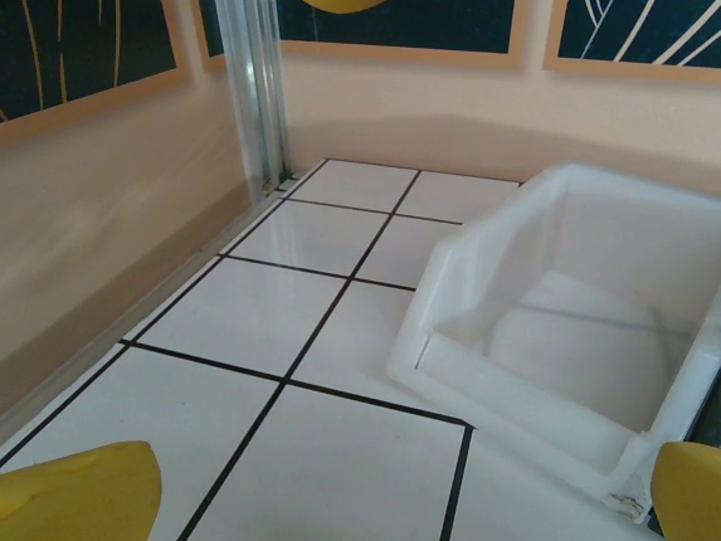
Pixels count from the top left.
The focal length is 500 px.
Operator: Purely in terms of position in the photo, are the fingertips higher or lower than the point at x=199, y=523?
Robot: higher
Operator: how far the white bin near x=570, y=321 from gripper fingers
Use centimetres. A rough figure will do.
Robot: 24 centimetres
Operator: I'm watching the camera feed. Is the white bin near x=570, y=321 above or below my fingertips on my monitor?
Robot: above
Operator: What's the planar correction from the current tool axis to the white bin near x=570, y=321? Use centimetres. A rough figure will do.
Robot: 11 centimetres to the right, 8 centimetres down
